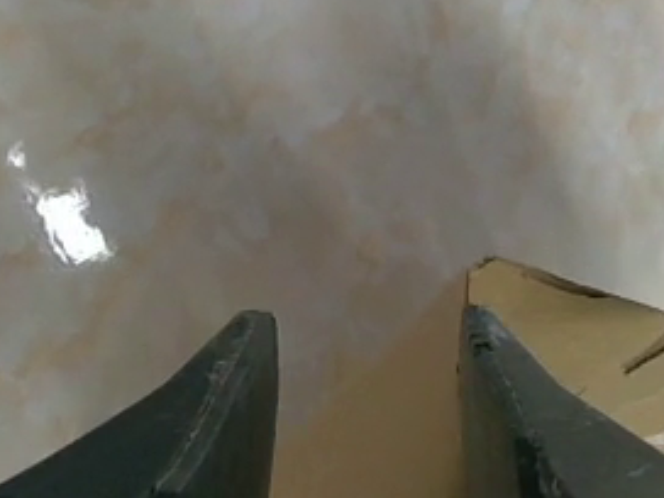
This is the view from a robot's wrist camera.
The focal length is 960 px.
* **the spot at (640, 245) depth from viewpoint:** 50.3 cm
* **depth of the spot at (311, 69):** 37.7 cm
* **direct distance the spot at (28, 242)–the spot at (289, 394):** 11.4 cm
